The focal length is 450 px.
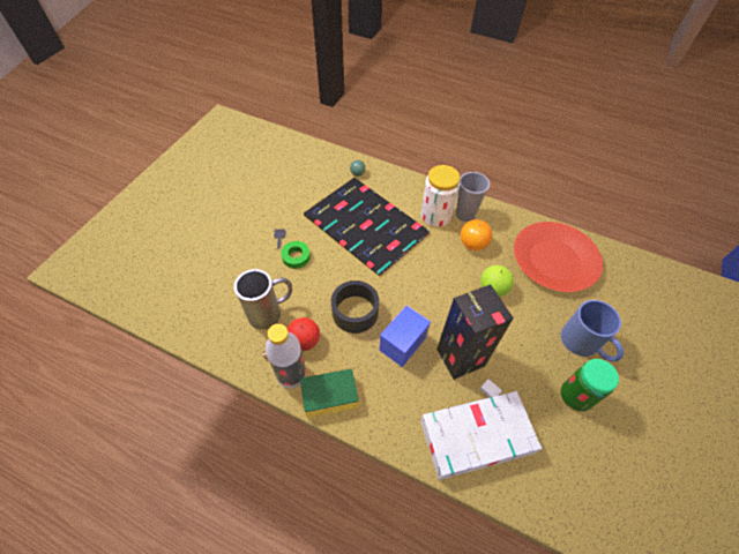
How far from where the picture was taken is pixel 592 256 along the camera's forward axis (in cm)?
98.2

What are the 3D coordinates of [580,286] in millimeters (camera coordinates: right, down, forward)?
(438, 20, 934)

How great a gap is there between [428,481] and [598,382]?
1.048 ft

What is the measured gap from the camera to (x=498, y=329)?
704 millimetres

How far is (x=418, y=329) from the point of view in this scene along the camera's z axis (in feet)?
2.684

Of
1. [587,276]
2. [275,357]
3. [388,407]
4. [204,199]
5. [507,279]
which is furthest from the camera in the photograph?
[204,199]

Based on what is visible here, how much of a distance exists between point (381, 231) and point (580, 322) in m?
0.450

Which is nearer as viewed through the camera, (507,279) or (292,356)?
(292,356)

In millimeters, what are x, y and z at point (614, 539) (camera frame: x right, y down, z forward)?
(380, 407, 696)

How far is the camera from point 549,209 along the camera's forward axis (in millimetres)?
2234

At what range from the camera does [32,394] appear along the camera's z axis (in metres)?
1.678

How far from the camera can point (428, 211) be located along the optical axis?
1005 mm

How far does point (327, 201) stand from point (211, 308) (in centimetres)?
36.4

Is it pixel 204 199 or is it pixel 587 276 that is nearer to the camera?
pixel 587 276

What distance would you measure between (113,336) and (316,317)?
130.9 centimetres

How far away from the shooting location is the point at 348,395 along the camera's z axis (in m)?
0.779

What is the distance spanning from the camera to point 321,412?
0.783m

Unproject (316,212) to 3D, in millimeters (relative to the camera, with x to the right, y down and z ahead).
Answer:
(-123, -149, 1047)

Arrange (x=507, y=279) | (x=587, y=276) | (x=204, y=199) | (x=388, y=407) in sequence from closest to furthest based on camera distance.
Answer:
(x=388, y=407)
(x=507, y=279)
(x=587, y=276)
(x=204, y=199)

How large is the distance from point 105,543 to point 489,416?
1367mm

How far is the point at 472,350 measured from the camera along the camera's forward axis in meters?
0.737

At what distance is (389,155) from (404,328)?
5.855 ft

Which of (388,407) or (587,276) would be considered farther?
(587,276)
